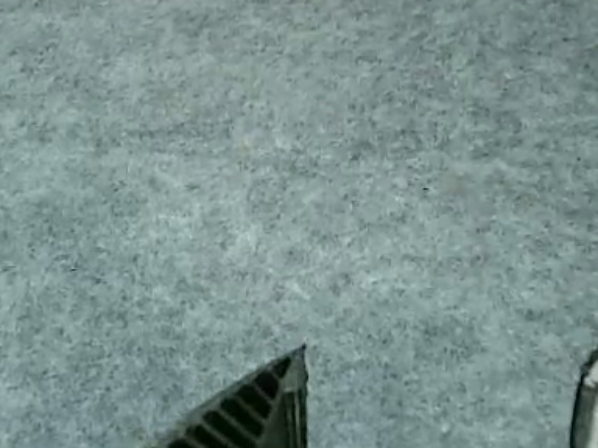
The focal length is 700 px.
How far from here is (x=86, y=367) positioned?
0.189 m

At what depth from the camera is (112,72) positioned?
0.238 m

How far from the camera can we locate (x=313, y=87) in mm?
216

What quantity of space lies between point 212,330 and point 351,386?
41 millimetres

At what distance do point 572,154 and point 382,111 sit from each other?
5.5cm

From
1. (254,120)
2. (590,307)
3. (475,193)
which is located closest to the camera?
(590,307)

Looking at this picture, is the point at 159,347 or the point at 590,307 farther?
the point at 159,347

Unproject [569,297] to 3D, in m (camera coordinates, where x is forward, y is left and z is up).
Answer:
(0.166, -0.066, -0.018)

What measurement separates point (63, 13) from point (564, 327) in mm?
199

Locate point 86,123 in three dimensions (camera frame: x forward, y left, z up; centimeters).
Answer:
(23.0, 6.7, 3.2)

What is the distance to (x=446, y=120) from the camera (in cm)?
19.9

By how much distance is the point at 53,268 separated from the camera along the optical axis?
20.6cm

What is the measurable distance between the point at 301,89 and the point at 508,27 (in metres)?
0.065

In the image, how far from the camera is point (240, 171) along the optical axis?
208 millimetres

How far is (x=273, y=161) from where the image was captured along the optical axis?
0.679ft

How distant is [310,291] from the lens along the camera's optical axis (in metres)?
0.184

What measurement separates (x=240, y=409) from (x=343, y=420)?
62 mm

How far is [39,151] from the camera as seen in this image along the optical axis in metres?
0.228

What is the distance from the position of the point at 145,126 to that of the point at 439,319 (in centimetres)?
11.1

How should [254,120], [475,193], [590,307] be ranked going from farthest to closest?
[254,120], [475,193], [590,307]

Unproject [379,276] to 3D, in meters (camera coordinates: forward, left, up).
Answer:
(0.181, -0.021, -0.014)

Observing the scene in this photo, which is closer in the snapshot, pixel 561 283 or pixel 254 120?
pixel 561 283
